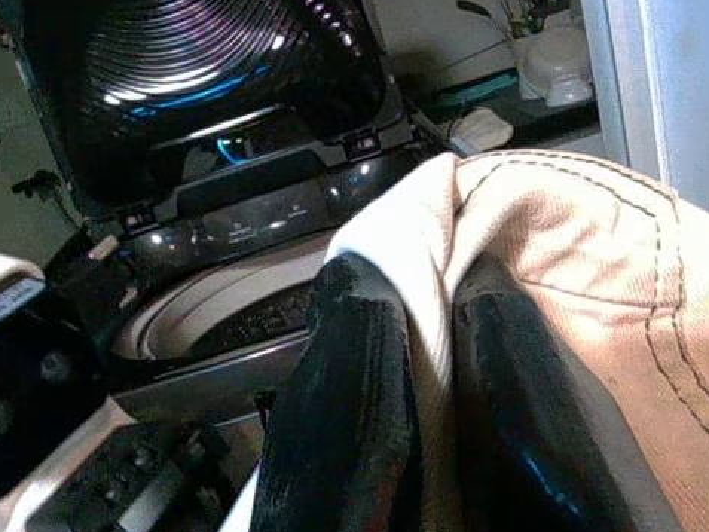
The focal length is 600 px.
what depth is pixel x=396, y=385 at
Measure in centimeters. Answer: 6.5
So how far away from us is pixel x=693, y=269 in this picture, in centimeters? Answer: 9.7
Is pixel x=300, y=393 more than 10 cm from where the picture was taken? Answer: nope
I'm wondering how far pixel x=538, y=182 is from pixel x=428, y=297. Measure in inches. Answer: 1.3
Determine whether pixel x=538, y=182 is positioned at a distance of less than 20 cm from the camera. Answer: yep
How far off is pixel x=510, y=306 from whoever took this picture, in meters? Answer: 0.075
